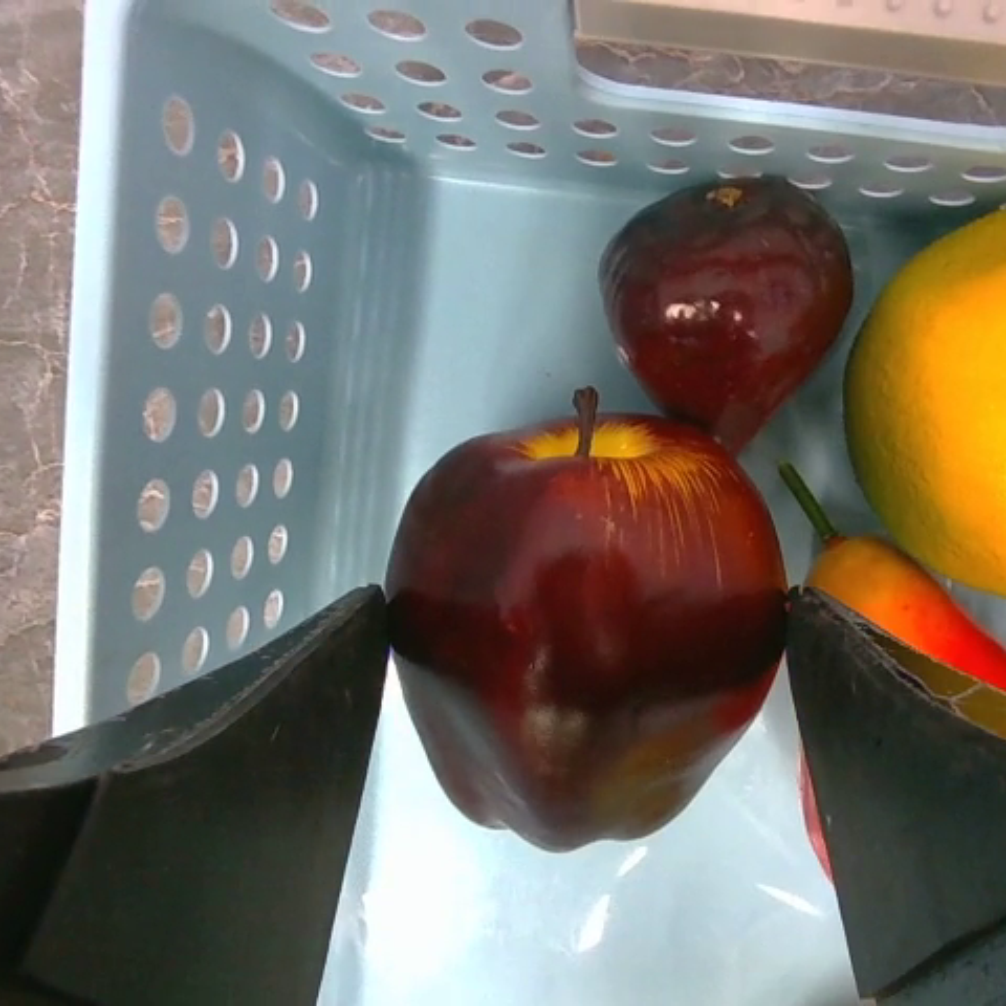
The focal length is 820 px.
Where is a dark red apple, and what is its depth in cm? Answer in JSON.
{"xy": [587, 577], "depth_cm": 11.9}
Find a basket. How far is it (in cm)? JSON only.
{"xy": [351, 208], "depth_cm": 18.6}
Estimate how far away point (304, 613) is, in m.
0.191
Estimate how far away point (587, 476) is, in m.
0.127
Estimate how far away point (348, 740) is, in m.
0.124
